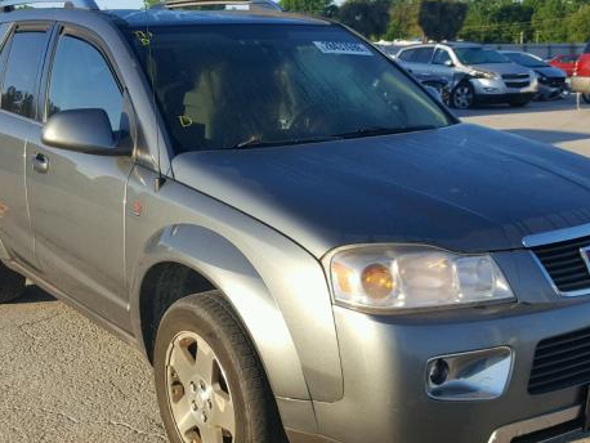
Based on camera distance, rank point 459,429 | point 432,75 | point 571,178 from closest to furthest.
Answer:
point 459,429, point 571,178, point 432,75

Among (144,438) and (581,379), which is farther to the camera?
(144,438)

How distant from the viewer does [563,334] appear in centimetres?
273

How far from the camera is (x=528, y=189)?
313cm

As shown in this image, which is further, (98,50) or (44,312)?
(44,312)

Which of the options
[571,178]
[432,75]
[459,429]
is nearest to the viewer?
[459,429]

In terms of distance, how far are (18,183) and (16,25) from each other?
108 cm

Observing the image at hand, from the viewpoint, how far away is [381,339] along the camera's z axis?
2578mm

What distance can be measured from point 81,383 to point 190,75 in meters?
1.69

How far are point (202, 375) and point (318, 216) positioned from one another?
77cm

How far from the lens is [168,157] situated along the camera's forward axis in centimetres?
344

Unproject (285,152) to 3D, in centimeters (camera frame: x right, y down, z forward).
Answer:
(-4, -28, 350)

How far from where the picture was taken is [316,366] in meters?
2.70

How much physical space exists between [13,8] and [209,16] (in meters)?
1.85

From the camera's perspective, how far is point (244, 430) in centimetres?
292

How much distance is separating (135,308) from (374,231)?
1.26 meters

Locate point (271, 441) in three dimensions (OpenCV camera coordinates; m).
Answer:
(-0.08, 0.74, 2.92)

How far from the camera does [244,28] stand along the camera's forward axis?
4180mm

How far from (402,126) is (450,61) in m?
18.2

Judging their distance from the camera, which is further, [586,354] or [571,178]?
[571,178]

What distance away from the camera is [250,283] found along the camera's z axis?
287 cm

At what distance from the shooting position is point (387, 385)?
2.58 meters

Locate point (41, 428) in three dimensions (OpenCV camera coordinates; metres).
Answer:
(-1.13, 0.93, 3.89)
